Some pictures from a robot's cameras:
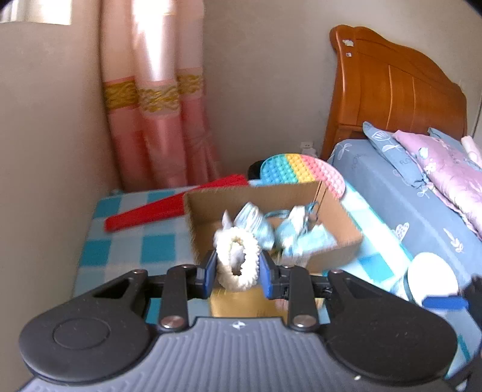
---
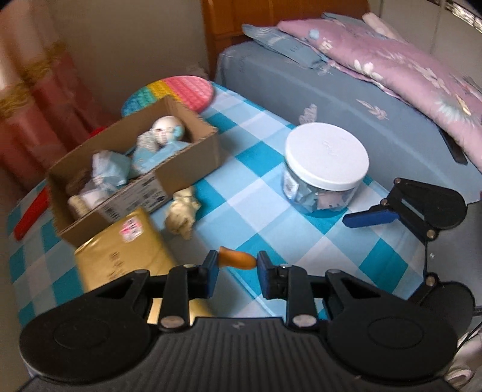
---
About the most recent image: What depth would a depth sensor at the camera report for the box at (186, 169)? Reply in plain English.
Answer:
The camera is 26.8 centimetres from the box at (186, 169).
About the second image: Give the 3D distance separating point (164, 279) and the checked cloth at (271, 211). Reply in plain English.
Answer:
Just about 19.5 centimetres.
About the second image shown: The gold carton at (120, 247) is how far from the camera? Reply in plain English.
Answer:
Somewhere near 18.6 centimetres.
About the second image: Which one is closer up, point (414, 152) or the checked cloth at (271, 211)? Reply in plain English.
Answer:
That would be the checked cloth at (271, 211).
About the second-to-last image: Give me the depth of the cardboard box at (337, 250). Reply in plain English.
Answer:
I'd estimate 26.8 centimetres.
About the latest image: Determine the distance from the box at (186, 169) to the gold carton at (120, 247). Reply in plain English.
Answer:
It comes to 12.5 centimetres.
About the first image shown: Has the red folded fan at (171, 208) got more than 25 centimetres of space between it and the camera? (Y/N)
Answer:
Y
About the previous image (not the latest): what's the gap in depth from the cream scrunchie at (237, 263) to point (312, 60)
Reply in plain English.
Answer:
Point (312, 60) sits 77.5 centimetres further back.
